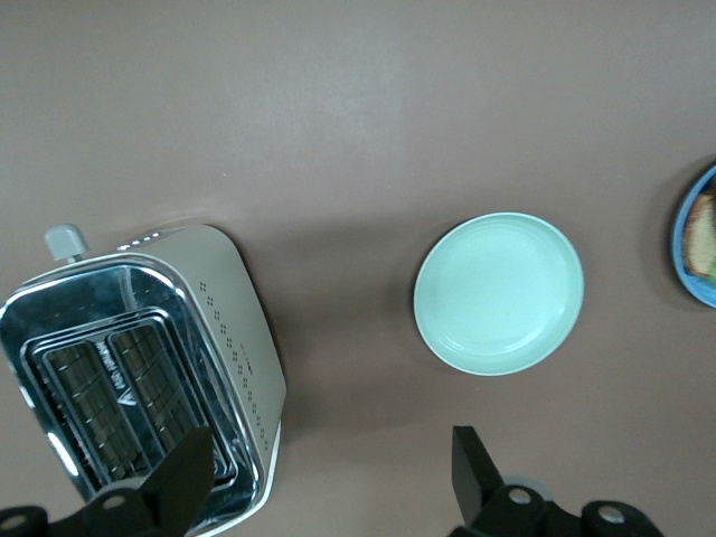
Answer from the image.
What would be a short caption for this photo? Toaster and plates on a plain surface
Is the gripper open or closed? Open
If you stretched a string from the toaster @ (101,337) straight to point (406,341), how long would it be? 33 centimeters
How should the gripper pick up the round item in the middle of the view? Grip it gently by the rim
